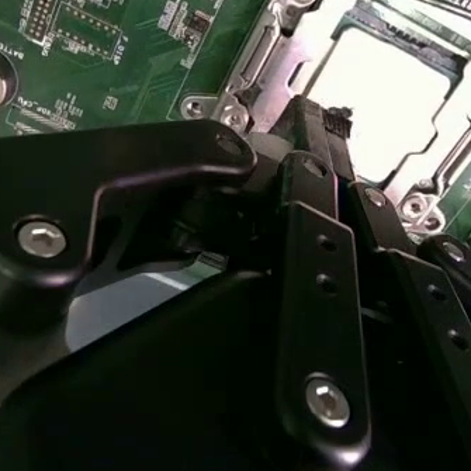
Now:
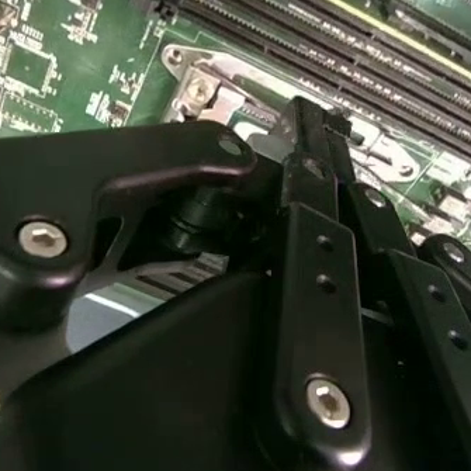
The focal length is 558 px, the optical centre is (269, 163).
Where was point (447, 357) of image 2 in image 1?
on the gripper
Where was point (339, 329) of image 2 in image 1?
on the gripper
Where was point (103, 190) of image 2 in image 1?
on the gripper
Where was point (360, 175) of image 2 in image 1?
out of view
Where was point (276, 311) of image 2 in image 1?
on the gripper
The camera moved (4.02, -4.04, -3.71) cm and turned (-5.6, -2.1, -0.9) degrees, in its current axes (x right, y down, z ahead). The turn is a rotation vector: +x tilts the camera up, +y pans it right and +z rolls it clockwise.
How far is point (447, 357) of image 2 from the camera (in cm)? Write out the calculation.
In image 1: it moves with the camera, so can't triangulate
Estimated depth ≈ 7.8 cm
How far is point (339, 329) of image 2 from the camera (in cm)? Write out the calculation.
In image 1: it moves with the camera, so can't triangulate
Estimated depth ≈ 7.5 cm
